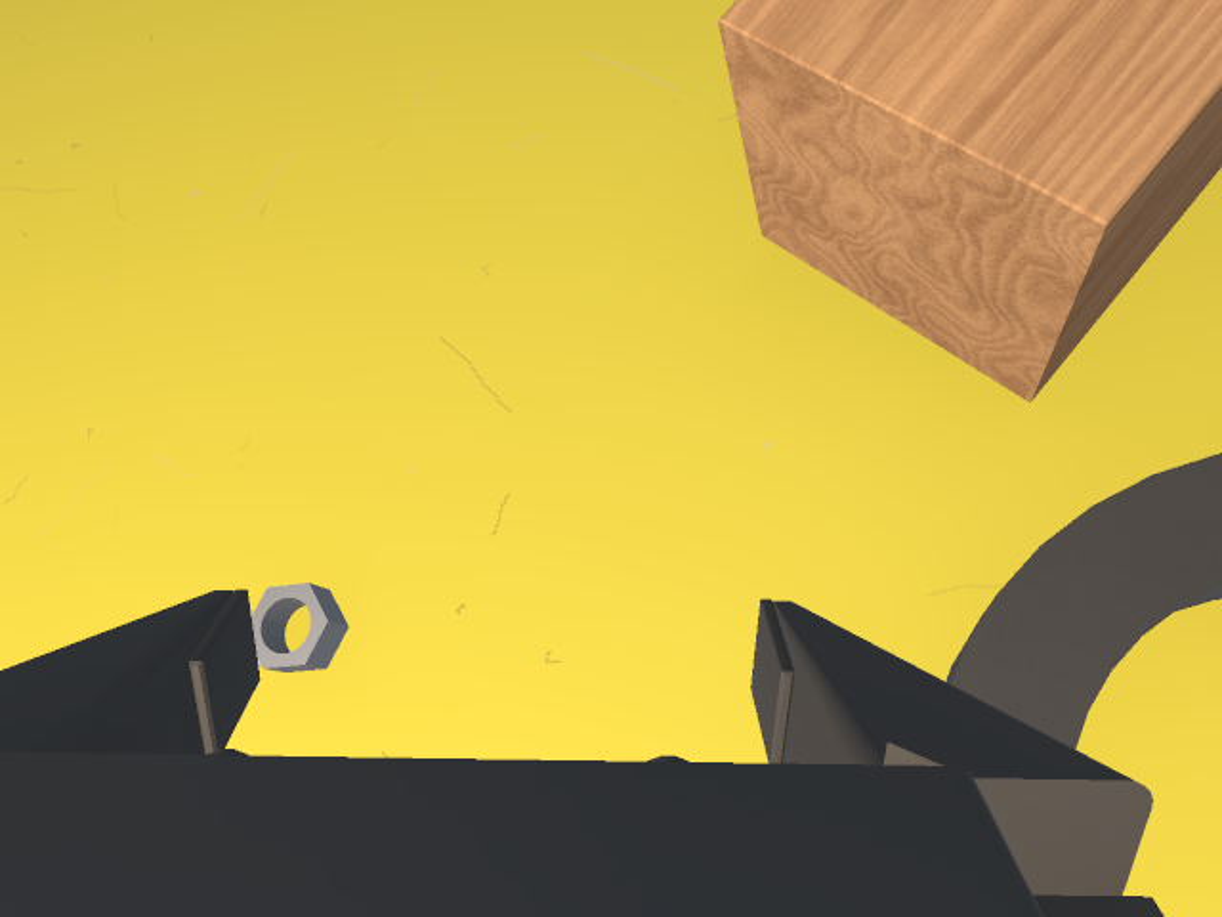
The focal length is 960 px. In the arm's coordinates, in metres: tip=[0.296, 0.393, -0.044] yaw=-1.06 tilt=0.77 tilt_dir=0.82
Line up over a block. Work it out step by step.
Block: pixel (978, 155)
Spot straight below the gripper: (607, 675)
Error right in the picture ≈ 0.065 m
Error up in the picture ≈ 0.060 m
Picture right, in the arm's axes = (cos(yaw), sin(yaw)) = (cos(-1.06), sin(-1.06)) = (0.489, -0.872)
Picture up, in the arm's axes = (-sin(yaw), cos(yaw)) = (0.872, 0.489)
Move = error right × picture right + error up × picture up = 0.065 × (0.489, -0.872) + 0.060 × (0.872, 0.489) = (0.084, -0.027) m
Target = tip + move = (0.296, 0.393) + (0.084, -0.027) = (0.380, 0.366) m
Distance to move = √(0.084² + (-0.027)²) = 0.088 m
Lined up already (within 0.02 m)? 0.088 ≥ 0.02, so no
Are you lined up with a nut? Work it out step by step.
Nut: pixel (277, 619)
Spot straight below the gripper: (607, 675)
Error right in the picture ≈ -0.068 m
Error up in the picture ≈ 0.012 m
Picture right, in the arm's axes = (cos(yaw), sin(yaw)) = (cos(-1.06), sin(-1.06)) = (0.489, -0.872)
Picture up, in the arm's axes = (-sin(yaw), cos(yaw)) = (0.872, 0.489)
Move = error right × picture right + error up × picture up = -0.068 × (0.489, -0.872) + 0.012 × (0.872, 0.489) = (-0.023, 0.065) m
Target = tip + move = (0.296, 0.393) + (-0.023, 0.065) = (0.273, 0.458) m
Distance to move = √((-0.023)² + 0.065²) = 0.069 m
Lined up (within 0.02 m)? 0.069 ≥ 0.02, so no
